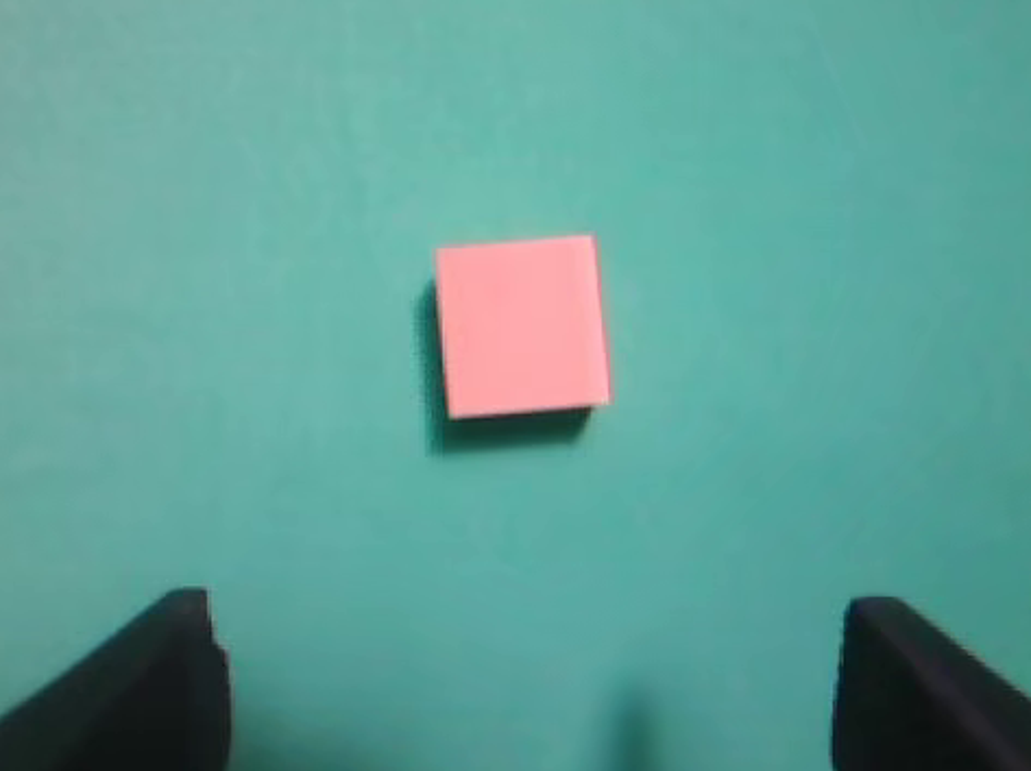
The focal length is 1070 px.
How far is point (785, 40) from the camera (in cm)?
22.1
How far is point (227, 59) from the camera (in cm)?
22.0
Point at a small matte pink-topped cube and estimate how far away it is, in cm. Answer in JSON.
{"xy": [524, 343], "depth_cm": 19.3}
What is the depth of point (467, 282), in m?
0.193
